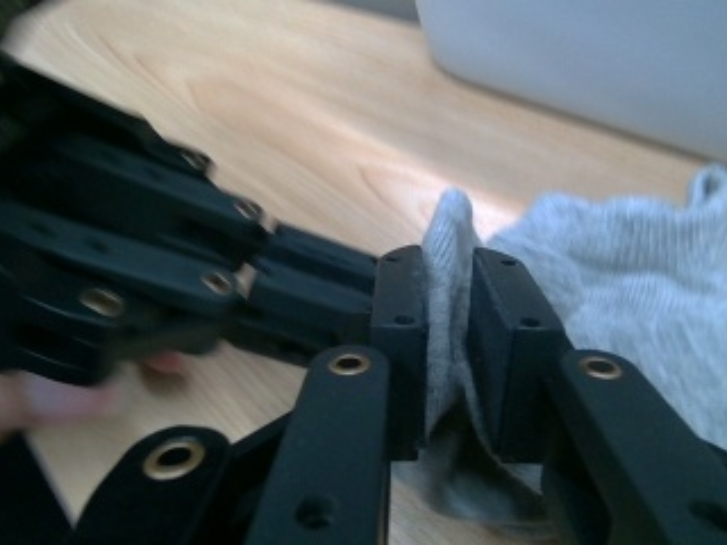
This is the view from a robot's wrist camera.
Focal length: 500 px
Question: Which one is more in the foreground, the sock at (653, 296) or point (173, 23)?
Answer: The sock at (653, 296)

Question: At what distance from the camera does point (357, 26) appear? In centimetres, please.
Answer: 25.1 cm

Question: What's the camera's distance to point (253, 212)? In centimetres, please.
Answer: 12.4 cm

